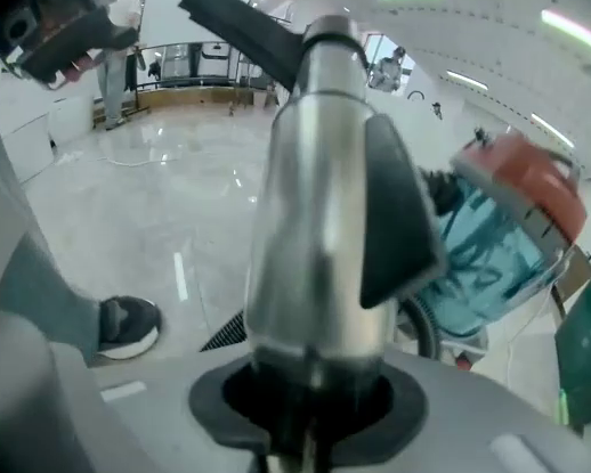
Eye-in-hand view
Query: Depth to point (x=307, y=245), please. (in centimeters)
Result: Its depth is about 9.8 centimeters.
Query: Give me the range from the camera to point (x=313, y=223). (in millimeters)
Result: 98 millimeters from the camera.
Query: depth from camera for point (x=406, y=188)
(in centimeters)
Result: Maybe 8.8 centimeters.
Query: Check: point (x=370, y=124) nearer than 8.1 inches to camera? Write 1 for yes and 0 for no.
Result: 1
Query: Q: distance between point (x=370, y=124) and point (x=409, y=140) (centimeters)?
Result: My estimate is 130.1 centimeters.
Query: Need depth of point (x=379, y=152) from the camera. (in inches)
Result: About 3.7 inches from the camera.
